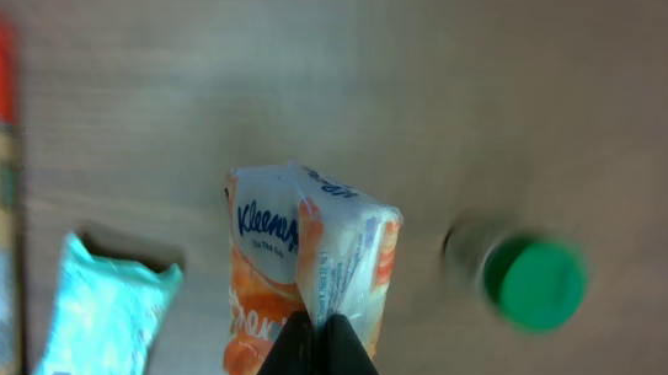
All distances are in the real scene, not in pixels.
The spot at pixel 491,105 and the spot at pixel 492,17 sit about 2.7 inches from each other.
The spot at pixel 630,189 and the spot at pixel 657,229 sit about 2.1 inches from each other.
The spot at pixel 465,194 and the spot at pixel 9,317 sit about 13.9 inches from each other.
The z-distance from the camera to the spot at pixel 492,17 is 12.7 inches.
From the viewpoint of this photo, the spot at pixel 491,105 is 13.2 inches away.
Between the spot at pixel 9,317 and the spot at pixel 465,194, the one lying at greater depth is the spot at pixel 465,194.
